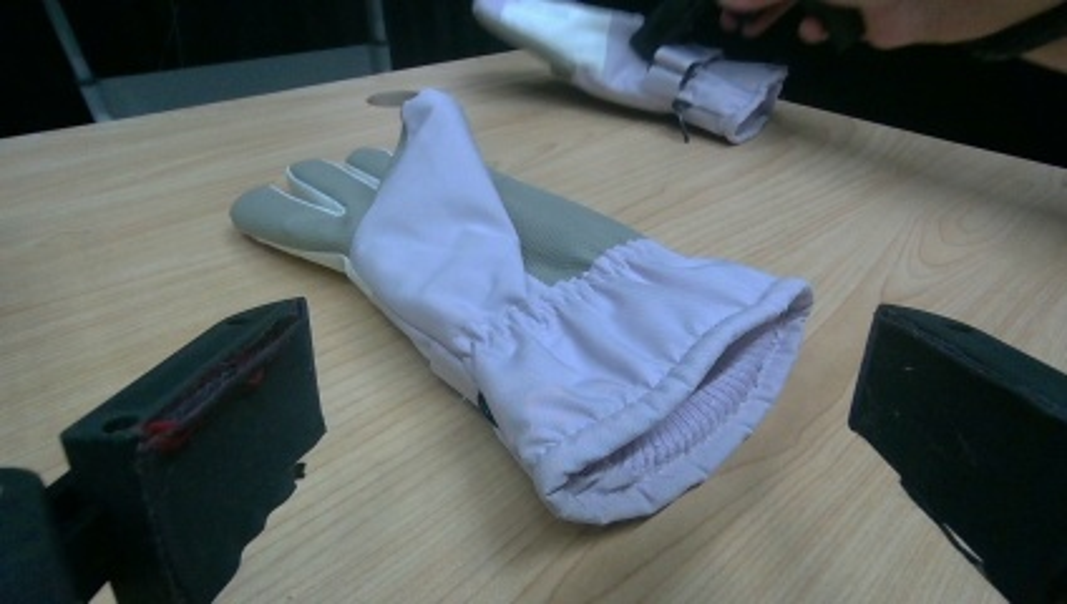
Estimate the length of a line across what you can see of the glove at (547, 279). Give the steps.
Real span: about 16.4 cm
Edges: (400, 147), (733, 446)
Apparent span = sqrt((733 - 400)^2 + (446 - 147)^2) = 448 px
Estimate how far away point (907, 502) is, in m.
0.149
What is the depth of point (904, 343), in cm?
7.9
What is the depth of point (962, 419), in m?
0.070
